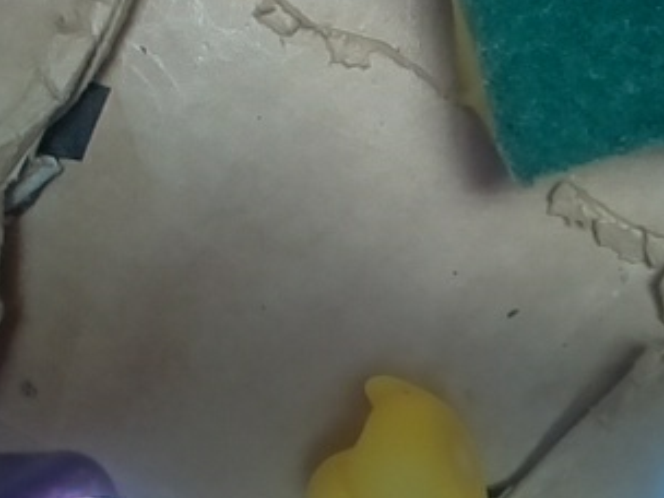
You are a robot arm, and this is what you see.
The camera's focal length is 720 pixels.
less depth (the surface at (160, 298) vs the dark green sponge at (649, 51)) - The dark green sponge at (649, 51)
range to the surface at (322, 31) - 12.0 centimetres
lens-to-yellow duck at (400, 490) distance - 11.2 centimetres
